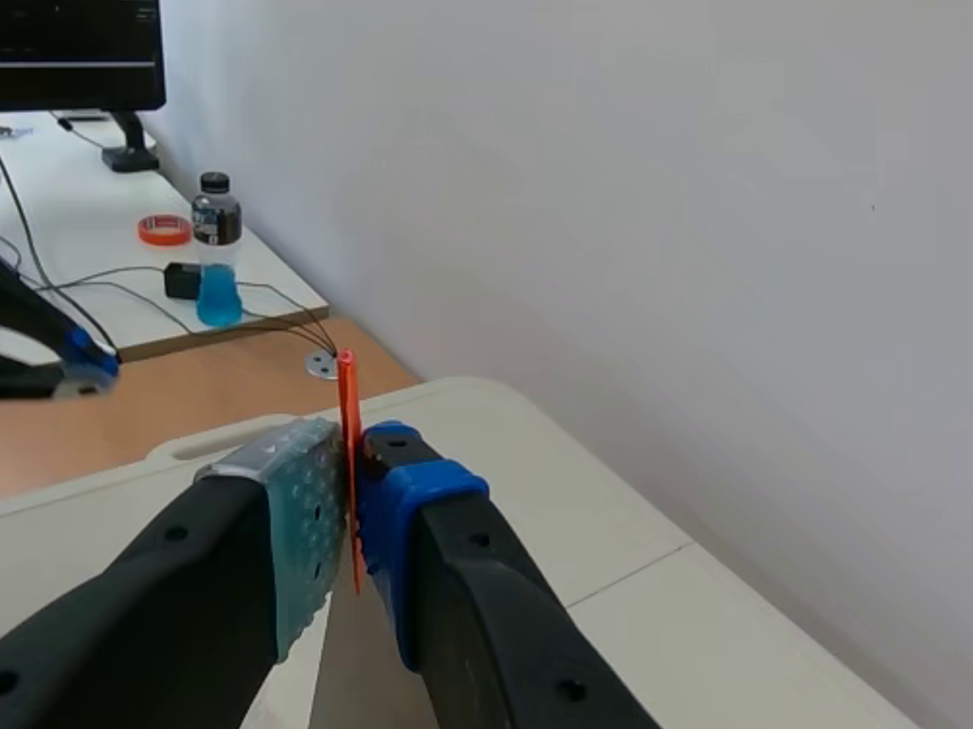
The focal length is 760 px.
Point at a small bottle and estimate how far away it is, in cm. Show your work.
Position in the image: (215, 211)
Opposite edges: (216, 173), (216, 325)
Size in pixels = 325 - 173 = 152 px
Real size: about 22.7 cm
Distance = focal length * real size / size in pixels = 760 * 22.7 / 152 = 113.5 cm
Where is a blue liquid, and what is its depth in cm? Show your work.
Position in the image: (215, 294)
Opposite edges: (218, 265), (218, 325)
Size in pixels = 325 - 265 = 60 px
Real size: about 9.0 cm
Distance = focal length * real size / size in pixels = 760 * 9.0 / 60 = 114.0 cm
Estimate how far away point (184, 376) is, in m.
1.06
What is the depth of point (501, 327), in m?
0.94
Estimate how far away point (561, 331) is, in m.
0.86
